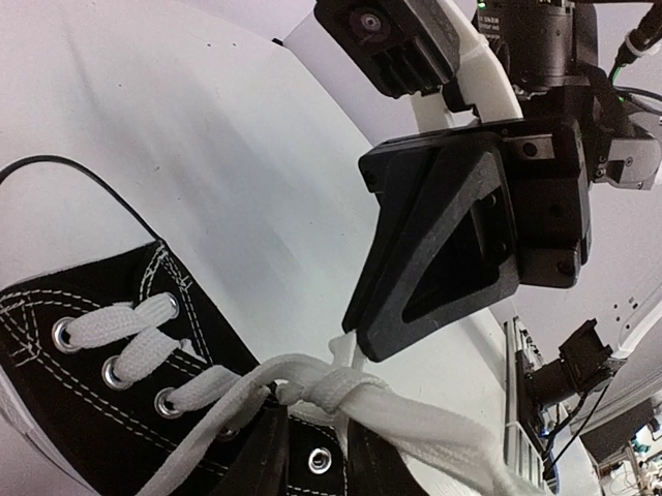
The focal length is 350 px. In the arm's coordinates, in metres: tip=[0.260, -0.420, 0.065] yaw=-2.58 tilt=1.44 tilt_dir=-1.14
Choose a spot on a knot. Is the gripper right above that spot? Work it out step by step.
Knot: at (327, 393)
Where the gripper would land: (313, 424)
Gap right in the picture ≈ -0.013 m, ignoring height (the point only appears right of the landing spot because of the viewpoint)
Gap up in the picture ≈ -0.002 m
Picture right, in the arm's axes = (cos(yaw), sin(yaw)) = (cos(-2.58), sin(-2.58)) = (-0.846, -0.533)
Picture up, in the arm's axes = (-sin(yaw), cos(yaw)) = (0.533, -0.846)
Move = gap right × picture right + gap up × picture up = -0.013 × (-0.846, -0.533) + (-0.002) × (0.533, -0.846) = (0.010, 0.009) m
New position = tip + move = (0.260, -0.420) + (0.010, 0.009) = (0.270, -0.411) m
Length of the move = √(0.010² + 0.009²) = 0.013 m
Lined up (within 0.02 m)? 0.013 < 0.02, so yes
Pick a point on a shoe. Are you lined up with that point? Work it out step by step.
Shoe: at (129, 381)
Where the gripper would land: (313, 424)
Gap right in the picture ≈ -0.051 m
Gap up in the picture ≈ -0.004 m
Picture right, in the arm's axes = (cos(yaw), sin(yaw)) = (cos(-2.58), sin(-2.58)) = (-0.846, -0.533)
Picture up, in the arm's axes = (-sin(yaw), cos(yaw)) = (0.533, -0.846)
Move = gap right × picture right + gap up × picture up = -0.051 × (-0.846, -0.533) + (-0.004) × (0.533, -0.846) = (0.041, 0.031) m
New position = tip + move = (0.260, -0.420) + (0.041, 0.031) = (0.301, -0.389) m
Length of the move = √(0.041² + 0.031²) = 0.051 m
Lined up (within 0.02 m)? 0.051 ≥ 0.02, so no
